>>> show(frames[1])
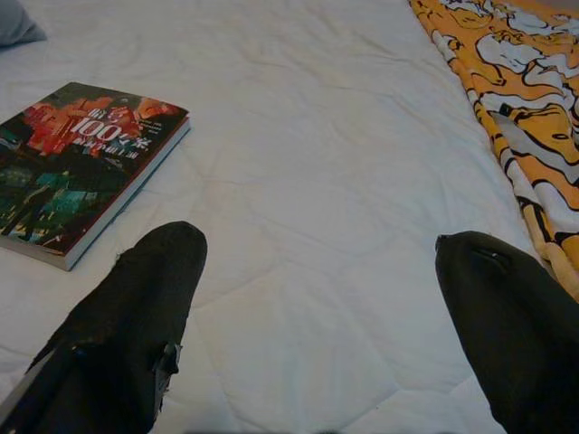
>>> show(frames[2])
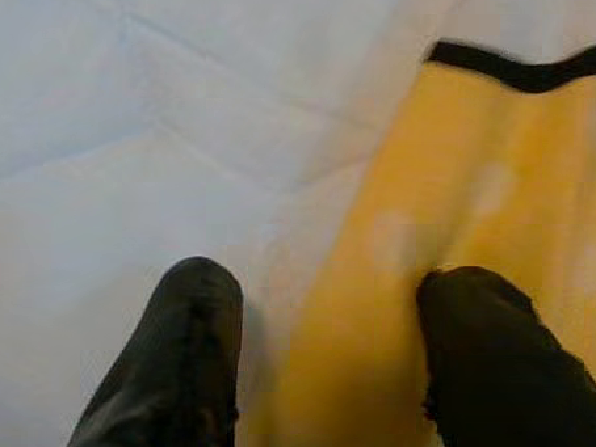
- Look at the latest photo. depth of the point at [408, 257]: 10 centimetres.
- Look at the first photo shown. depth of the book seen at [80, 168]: 33 centimetres.
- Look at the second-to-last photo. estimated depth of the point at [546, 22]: 98 centimetres.
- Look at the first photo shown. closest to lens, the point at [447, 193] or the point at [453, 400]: The point at [453, 400].
